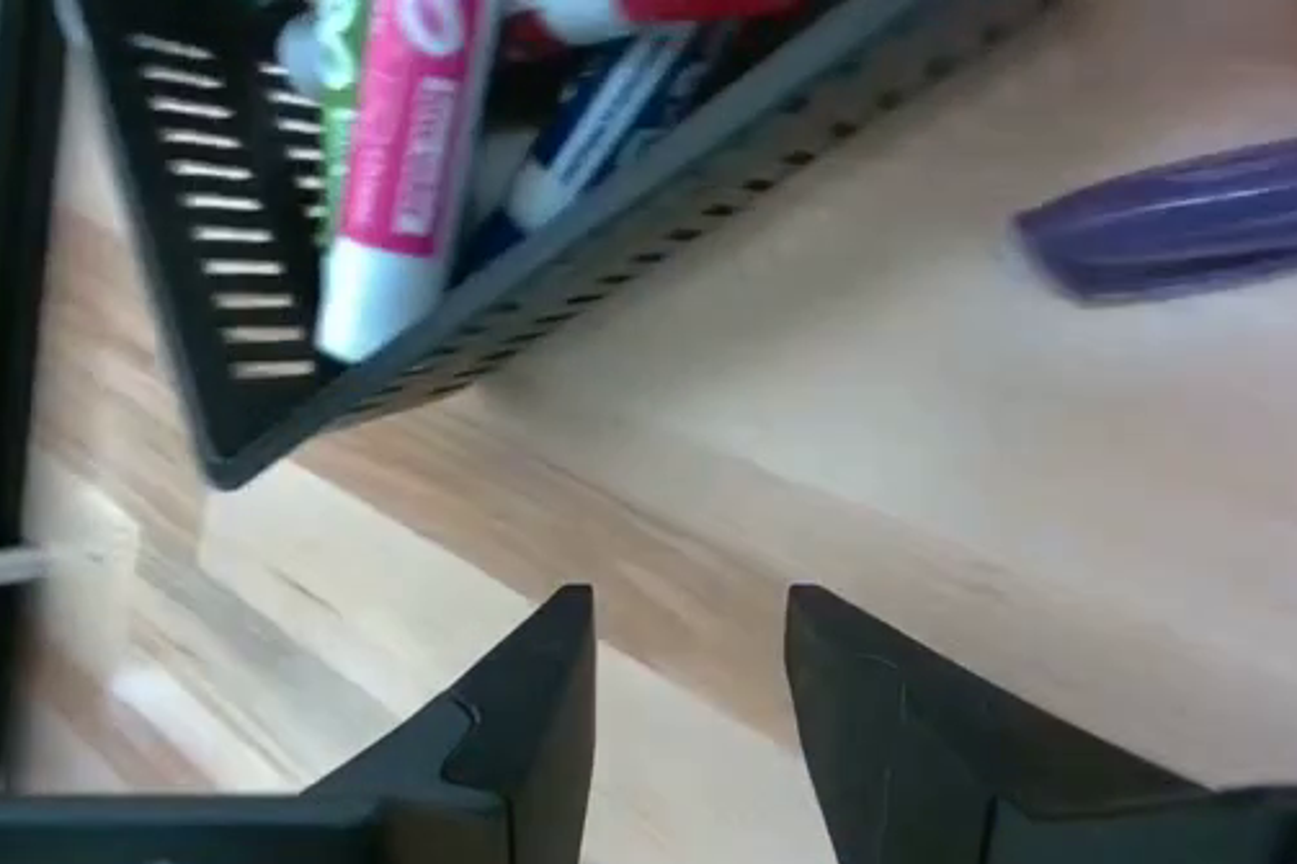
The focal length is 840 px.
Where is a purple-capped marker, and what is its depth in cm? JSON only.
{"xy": [1218, 220], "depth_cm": 9.9}
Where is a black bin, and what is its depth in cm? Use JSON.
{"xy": [215, 143], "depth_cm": 15.7}
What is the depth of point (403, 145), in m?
0.118
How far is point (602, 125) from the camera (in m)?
0.132
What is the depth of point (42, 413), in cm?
28.2
